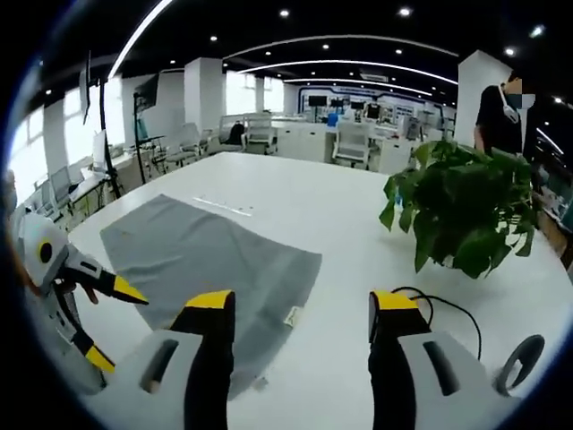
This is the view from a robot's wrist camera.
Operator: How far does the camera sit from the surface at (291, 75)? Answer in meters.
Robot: 6.033 meters
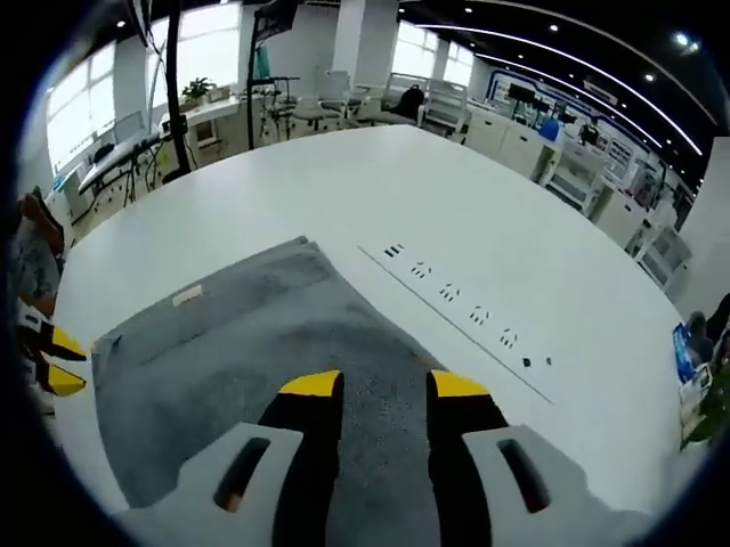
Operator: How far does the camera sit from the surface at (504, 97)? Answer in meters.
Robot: 4.700 meters
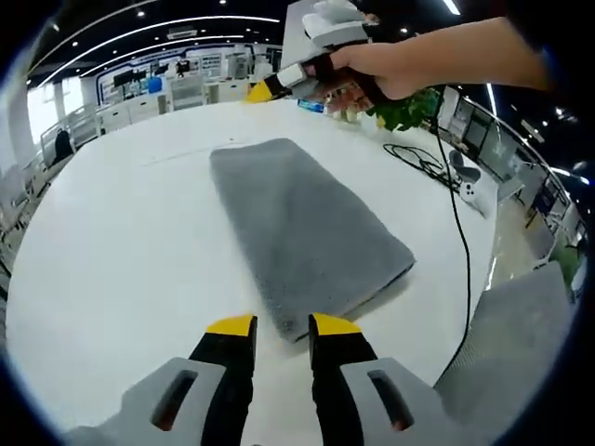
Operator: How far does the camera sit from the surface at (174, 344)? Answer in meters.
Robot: 0.132 meters
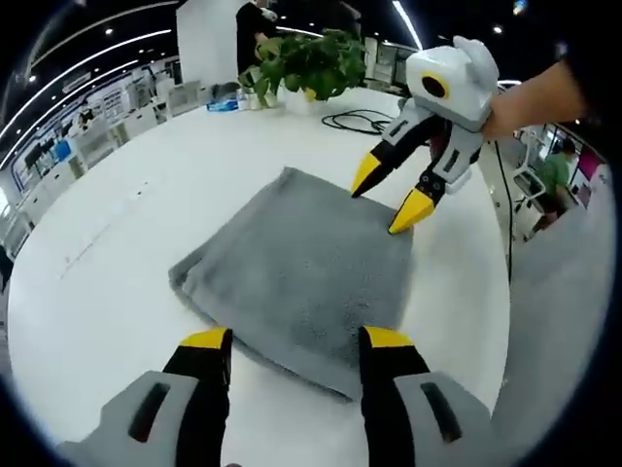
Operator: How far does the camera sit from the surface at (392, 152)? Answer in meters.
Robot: 0.182 meters
